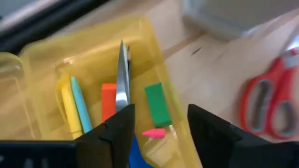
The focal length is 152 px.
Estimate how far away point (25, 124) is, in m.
0.164
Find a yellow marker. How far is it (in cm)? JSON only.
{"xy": [70, 105], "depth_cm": 15.7}
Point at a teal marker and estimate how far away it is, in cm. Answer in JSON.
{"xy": [81, 105], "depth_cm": 15.8}
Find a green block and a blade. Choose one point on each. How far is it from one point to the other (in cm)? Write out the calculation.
Green block: pixel (156, 103), depth ≈ 16.6 cm
Blade: pixel (123, 95), depth ≈ 15.3 cm
Difference in the image plane ≈ 3.6 cm
Depth difference = 16.6 - 15.3 = 1.3 cm
Distance = sqrt(difference in the image plane^2 + depth difference^2) = sqrt(3.6^2 + 1.3^2) = 3.8 cm
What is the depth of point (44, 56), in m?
0.162
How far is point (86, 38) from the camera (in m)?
0.172
